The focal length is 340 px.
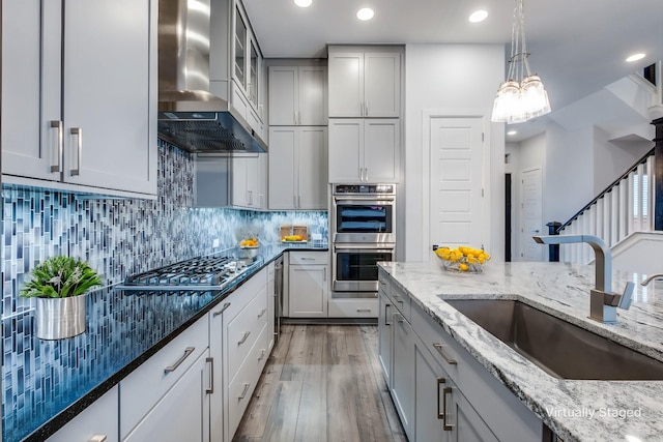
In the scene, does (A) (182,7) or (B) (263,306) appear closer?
(A) (182,7)

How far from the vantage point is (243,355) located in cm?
200

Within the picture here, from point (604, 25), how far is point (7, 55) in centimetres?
455

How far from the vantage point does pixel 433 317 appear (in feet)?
4.10

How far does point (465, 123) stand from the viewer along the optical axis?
3.68 metres

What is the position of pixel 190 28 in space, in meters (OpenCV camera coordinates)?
(-0.86, -1.17, 2.03)

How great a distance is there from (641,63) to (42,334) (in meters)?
6.09

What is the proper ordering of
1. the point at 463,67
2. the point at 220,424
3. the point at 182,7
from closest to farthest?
the point at 220,424, the point at 182,7, the point at 463,67

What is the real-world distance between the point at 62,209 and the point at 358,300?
298cm

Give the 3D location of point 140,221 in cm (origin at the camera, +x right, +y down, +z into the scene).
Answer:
(-114, 0, 200)

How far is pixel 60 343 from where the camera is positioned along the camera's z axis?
3.18 feet

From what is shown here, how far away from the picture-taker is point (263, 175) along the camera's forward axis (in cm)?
397

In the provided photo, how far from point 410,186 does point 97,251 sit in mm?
2915

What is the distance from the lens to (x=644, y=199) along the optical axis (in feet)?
14.8

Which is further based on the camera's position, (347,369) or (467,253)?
(347,369)

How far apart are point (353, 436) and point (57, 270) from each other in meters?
1.72

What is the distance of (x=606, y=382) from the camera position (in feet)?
2.41

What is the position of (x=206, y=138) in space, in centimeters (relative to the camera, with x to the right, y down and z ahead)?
(-86, -57, 230)

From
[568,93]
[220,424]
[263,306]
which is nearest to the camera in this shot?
[220,424]

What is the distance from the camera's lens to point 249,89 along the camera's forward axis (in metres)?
3.10

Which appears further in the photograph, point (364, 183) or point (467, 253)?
point (364, 183)

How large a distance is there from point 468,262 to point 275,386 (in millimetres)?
1649

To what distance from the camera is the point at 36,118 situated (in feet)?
2.81
